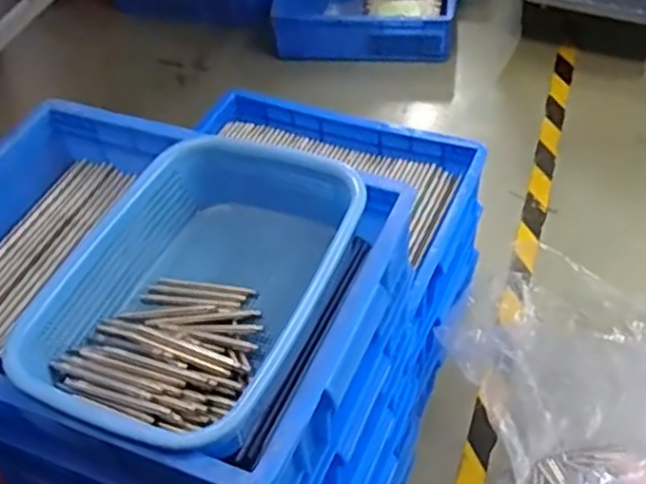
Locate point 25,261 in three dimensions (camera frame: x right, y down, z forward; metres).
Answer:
(-0.279, 0.021, 0.678)

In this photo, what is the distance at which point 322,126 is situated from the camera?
102.6 cm

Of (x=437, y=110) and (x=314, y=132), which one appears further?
(x=437, y=110)

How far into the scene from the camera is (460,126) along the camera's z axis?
1460 mm

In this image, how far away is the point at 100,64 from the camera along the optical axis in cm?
178.5

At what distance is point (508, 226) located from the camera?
121.5cm

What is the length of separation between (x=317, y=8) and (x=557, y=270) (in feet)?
3.19

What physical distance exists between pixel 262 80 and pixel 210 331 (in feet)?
3.84

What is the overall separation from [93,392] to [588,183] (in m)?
1.04

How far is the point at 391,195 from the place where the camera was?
60.6cm

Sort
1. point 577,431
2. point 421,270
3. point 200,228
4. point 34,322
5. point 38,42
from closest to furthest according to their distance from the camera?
point 34,322 < point 200,228 < point 421,270 < point 577,431 < point 38,42

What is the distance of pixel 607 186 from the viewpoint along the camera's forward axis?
129.8 cm

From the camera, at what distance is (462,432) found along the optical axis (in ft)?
3.20

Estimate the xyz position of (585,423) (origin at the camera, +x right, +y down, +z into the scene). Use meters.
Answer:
(0.358, 0.248, 0.921)

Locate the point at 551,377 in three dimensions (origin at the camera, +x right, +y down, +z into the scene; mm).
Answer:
(317, 188, 946)

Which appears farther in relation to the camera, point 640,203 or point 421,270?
point 640,203

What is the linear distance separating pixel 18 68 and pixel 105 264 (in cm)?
122.9

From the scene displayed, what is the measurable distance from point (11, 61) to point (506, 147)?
1098mm

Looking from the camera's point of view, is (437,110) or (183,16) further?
(183,16)

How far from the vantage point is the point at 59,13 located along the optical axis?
1676 millimetres

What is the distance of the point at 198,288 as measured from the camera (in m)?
0.63

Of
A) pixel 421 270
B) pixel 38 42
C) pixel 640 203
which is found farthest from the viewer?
pixel 38 42

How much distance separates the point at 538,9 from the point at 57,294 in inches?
52.52
